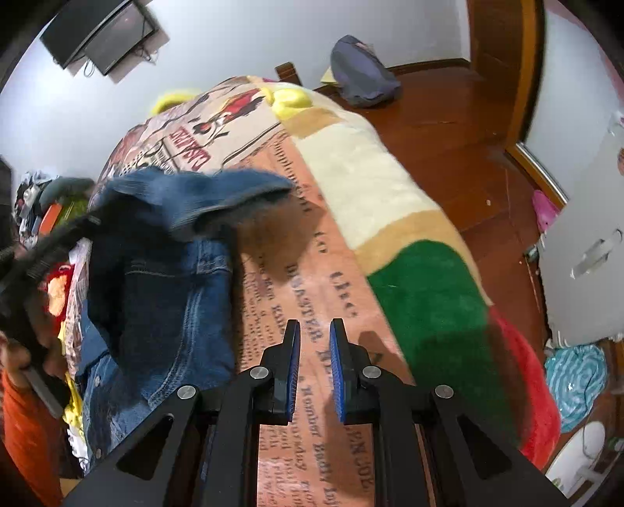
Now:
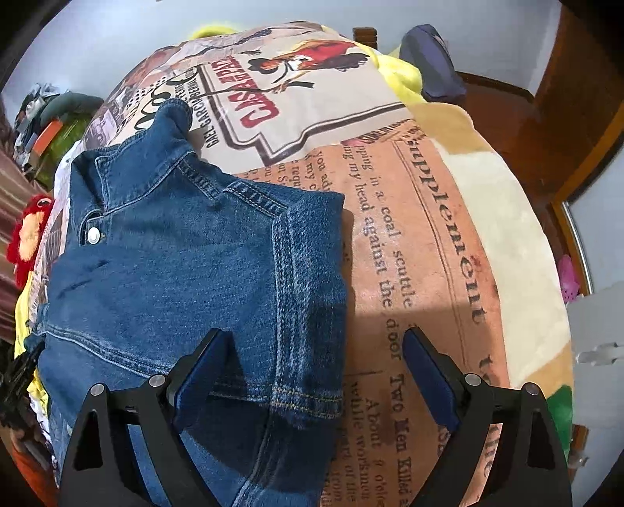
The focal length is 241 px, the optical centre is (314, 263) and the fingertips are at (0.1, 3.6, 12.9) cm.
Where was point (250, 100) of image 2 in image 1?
[195, 155]
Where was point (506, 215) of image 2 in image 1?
[338, 154]
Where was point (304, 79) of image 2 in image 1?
[224, 130]
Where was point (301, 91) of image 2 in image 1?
[221, 140]
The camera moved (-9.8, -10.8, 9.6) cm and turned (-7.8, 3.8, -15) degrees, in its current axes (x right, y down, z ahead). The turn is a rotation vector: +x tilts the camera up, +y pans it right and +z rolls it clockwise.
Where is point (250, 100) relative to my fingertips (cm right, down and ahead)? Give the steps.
Match in image 1: (195, 155)
Lens distortion: too large to triangulate
Estimated depth: about 20.7 cm
Right of the camera: about -6.8 cm
Down from the camera: about -17.3 cm
Offset = (right, down, depth) - fingertips = (-6.8, -17.3, 20.7) - (0.1, 3.6, 12.9) = (-6.9, -20.9, 7.8) cm
Would closing now pinch that exact spot? no
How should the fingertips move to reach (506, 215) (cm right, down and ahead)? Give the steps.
Match in image 1: (338, 154)
Lens distortion: too large to triangulate
Estimated depth: about 13.5 cm
Right of the camera: about 14.4 cm
Down from the camera: about -3.6 cm
Offset = (right, down, depth) - fingertips = (14.4, -3.6, 13.5) - (0.1, 3.6, 12.9) = (14.3, -7.2, 0.6) cm
Would closing now pinch that exact spot? no
